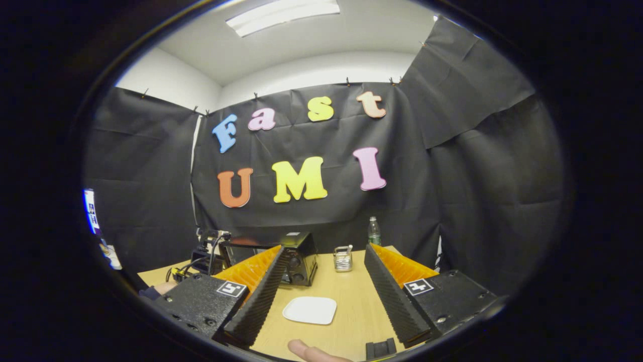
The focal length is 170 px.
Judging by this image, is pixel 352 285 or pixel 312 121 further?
pixel 312 121

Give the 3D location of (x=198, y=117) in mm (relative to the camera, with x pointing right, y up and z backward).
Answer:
(-1274, 782, -1127)

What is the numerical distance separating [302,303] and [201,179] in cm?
131.1

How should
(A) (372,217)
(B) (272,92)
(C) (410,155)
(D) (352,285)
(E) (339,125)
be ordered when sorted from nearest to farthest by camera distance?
1. (D) (352,285)
2. (A) (372,217)
3. (C) (410,155)
4. (E) (339,125)
5. (B) (272,92)

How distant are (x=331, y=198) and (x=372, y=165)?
353mm

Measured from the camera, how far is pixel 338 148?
103.6 cm

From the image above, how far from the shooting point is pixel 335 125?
106.5cm

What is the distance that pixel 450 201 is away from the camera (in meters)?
0.725

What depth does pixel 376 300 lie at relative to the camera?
339 mm

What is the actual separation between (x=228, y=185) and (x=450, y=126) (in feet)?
5.060

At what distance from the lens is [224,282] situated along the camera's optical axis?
68 mm

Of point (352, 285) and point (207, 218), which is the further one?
point (207, 218)

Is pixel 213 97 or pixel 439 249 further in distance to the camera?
pixel 213 97

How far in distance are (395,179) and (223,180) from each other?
1.240 metres

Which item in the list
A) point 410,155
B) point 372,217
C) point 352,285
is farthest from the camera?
point 410,155

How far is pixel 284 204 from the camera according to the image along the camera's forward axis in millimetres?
1019

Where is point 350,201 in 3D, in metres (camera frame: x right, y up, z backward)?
(0.171, -0.114, -0.962)

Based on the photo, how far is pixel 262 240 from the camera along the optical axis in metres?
0.550

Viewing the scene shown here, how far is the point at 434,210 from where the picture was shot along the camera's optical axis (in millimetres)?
848

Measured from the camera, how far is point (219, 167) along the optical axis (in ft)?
3.655

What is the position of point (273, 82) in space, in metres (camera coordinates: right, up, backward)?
(-0.670, 1.569, -1.676)

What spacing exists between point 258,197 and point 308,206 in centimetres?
35.5

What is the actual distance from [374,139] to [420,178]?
0.420 meters
